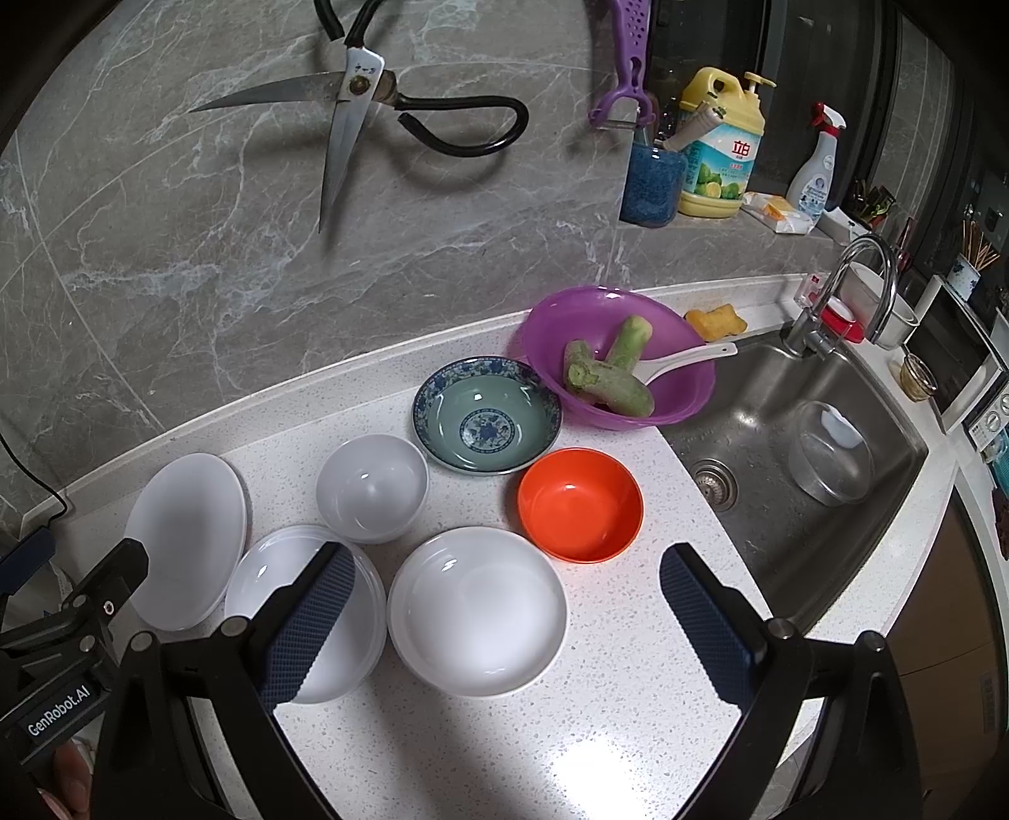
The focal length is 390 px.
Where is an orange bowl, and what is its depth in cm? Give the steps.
Position in the image: (581, 505)
Edges: (579, 447), (579, 563)
Size in the image = 563 - 447 = 116 px
True size ≈ 11.3 cm
Depth = focal length * true size / size in the image = 390 * 11.3 / 116 = 38.0 cm
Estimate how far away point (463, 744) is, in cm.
25.2
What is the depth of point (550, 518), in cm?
37.1
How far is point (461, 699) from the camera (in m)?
0.276
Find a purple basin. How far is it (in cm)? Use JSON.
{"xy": [549, 335], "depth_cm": 42.3}
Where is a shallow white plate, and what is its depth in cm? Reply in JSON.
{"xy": [255, 569], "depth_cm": 32.4}
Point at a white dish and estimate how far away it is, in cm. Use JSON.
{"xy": [477, 609], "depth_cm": 32.1}
